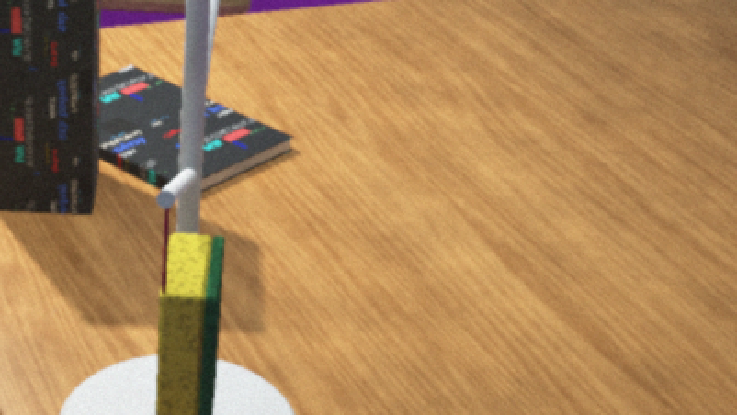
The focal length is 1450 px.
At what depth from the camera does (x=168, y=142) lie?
3.881 feet

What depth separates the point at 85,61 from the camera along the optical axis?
1030mm

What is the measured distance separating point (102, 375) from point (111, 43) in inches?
22.14

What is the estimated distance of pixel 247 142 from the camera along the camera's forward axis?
1.20 meters

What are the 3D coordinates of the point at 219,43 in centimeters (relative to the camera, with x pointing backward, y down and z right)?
(-140.6, -15.9, -14.4)

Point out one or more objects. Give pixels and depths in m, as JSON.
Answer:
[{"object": "book", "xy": [153, 133], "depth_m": 1.195}, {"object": "box", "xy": [45, 68], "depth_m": 1.030}, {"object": "sponge", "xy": [188, 344], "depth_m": 0.676}]

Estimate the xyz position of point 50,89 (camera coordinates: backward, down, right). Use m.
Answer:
(-1.038, -0.086, -0.229)

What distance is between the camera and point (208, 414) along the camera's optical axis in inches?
27.39

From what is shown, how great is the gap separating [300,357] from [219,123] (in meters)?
0.33

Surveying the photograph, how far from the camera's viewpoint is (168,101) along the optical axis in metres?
1.25

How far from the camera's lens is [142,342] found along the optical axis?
952 mm

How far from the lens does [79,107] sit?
1047 mm

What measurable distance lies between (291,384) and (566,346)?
0.20 metres

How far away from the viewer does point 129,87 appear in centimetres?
126.9
